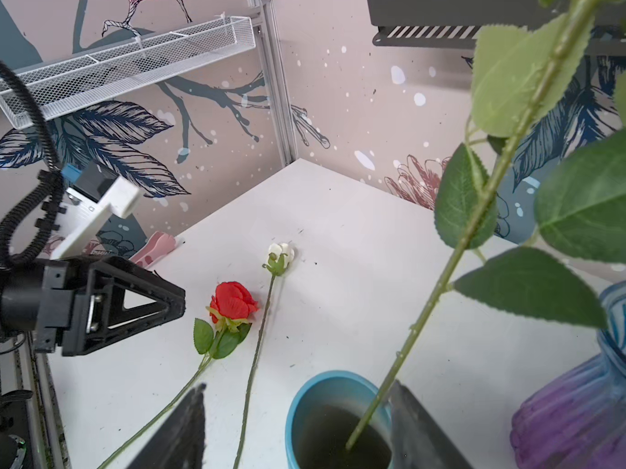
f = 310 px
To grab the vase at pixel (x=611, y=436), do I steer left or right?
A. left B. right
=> B
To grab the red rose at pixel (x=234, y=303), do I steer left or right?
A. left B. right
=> A
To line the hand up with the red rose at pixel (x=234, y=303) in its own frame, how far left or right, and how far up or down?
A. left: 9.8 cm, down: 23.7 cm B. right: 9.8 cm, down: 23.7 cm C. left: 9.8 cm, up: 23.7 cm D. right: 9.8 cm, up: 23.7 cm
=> A
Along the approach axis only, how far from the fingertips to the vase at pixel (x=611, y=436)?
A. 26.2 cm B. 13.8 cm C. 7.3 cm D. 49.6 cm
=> C
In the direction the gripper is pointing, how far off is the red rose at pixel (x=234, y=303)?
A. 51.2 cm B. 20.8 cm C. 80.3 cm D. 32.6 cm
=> D
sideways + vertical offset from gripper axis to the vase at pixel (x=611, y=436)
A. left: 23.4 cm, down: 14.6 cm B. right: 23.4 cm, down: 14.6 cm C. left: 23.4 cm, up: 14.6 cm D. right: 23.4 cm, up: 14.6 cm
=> B
